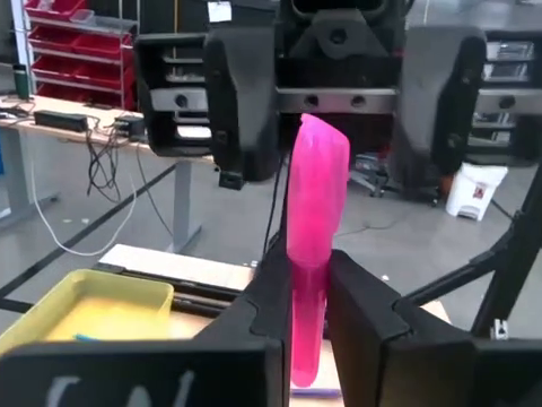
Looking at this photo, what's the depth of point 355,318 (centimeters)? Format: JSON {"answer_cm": 7.3}
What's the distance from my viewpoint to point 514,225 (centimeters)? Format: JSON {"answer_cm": 54.2}
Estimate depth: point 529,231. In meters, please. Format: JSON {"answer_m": 0.529}
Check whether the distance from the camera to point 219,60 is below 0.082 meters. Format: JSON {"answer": false}
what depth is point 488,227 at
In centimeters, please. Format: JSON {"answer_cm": 354.2}
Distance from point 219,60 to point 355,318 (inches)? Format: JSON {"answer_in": 4.7}
